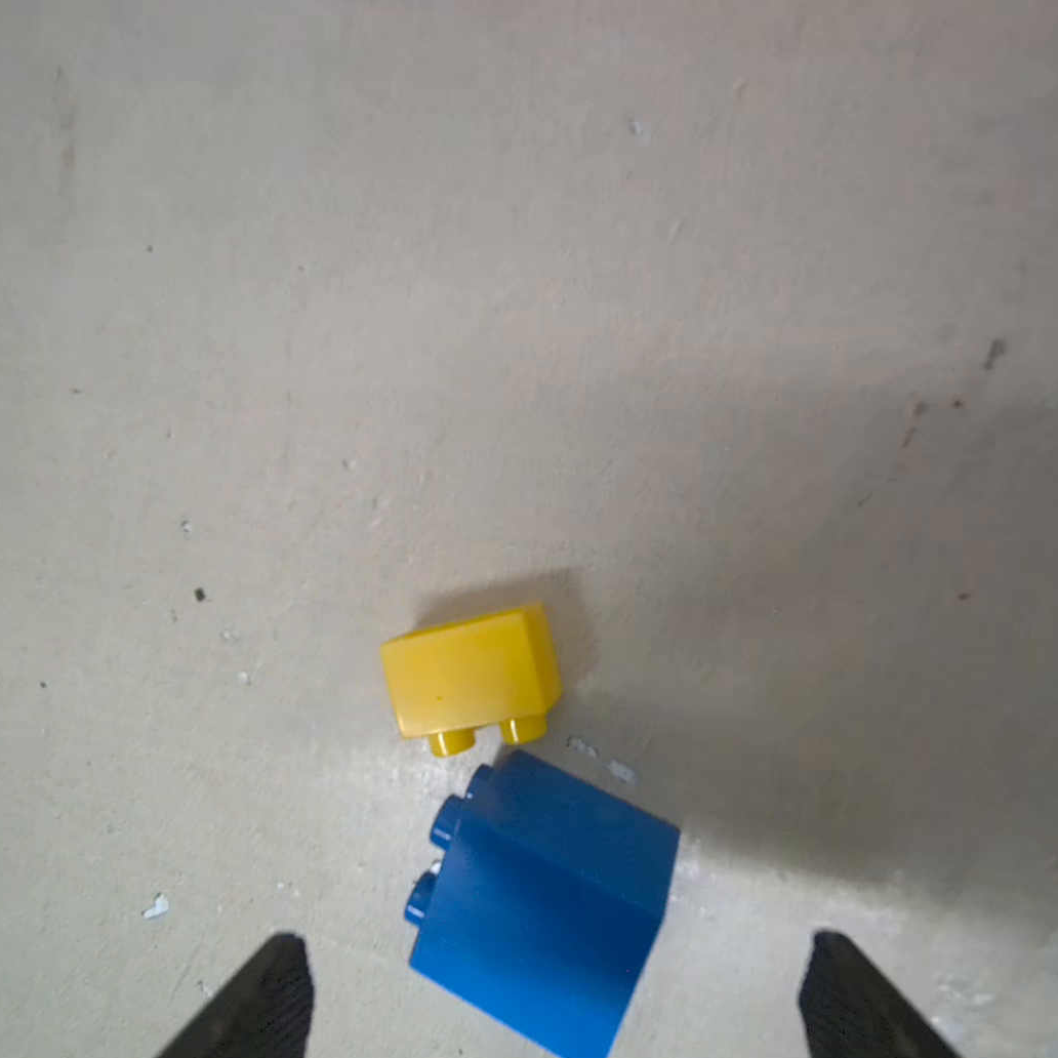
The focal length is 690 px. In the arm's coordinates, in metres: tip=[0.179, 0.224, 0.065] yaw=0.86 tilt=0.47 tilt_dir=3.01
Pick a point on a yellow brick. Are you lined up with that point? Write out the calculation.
Yellow brick: pixel (475, 676)
Spot straight below the gripper: (590, 891)
Offset right in the image ≈ -0.026 m
Offset up in the image ≈ 0.032 m
Image right, in the arm's axes = (cos(yaw), sin(yaw)) = (cos(0.86), sin(0.86)) = (0.652, 0.758)
Image up, in the arm's axes = (-sin(yaw), cos(yaw)) = (-0.758, 0.652)
Move = offset right * image right + offset up * image up = -0.026 * (0.652, 0.758) + 0.032 * (-0.758, 0.652) = (-0.041, 0.001) m
Goal = tip + move = (0.179, 0.224) + (-0.041, 0.001) = (0.138, 0.225) m
Distance to move = sqrt((-0.041)^2 + 0.001^2) = 0.041 m
Lined up (within 0.02 m)? 0.041 >= 0.02, so no
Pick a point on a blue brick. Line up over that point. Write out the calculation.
Blue brick: pixel (544, 908)
Spot straight below the gripper: (590, 891)
Offset right in the image ≈ -0.008 m
Offset up in the image ≈ -0.003 m
Image right, in the arm's axes = (cos(yaw), sin(yaw)) = (cos(0.86), sin(0.86)) = (0.652, 0.758)
Image up, in the arm's axes = (-sin(yaw), cos(yaw)) = (-0.758, 0.652)
Move = offset right * image right + offset up * image up = -0.008 * (0.652, 0.758) + (-0.003) * (-0.758, 0.652) = (-0.003, -0.008) m
Goal = tip + move = (0.179, 0.224) + (-0.003, -0.008) = (0.176, 0.216) m
Distance to move = sqrt((-0.003)^2 + (-0.008)^2) = 0.009 m
Lined up before moving (within 0.02 m)? 0.009 < 0.02, so yes
